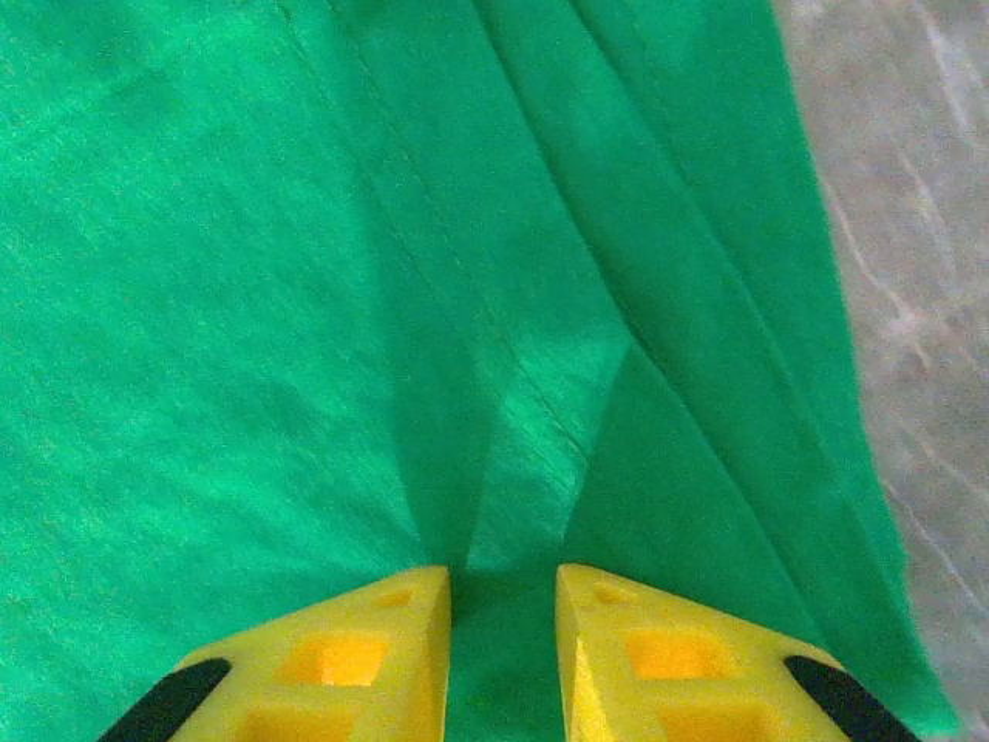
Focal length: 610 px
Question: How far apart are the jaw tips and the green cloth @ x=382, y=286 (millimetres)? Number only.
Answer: 50

